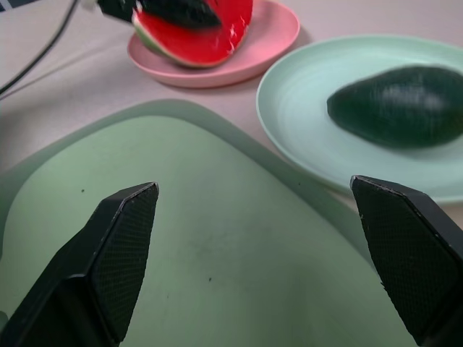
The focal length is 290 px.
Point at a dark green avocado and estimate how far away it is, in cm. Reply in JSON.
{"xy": [406, 108], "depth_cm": 16.6}
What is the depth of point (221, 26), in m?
0.287
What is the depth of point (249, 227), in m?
0.171
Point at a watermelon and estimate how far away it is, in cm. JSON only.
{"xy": [206, 47], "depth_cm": 27.8}
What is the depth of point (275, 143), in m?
0.193
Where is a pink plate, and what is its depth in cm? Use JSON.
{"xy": [273, 28], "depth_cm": 32.0}
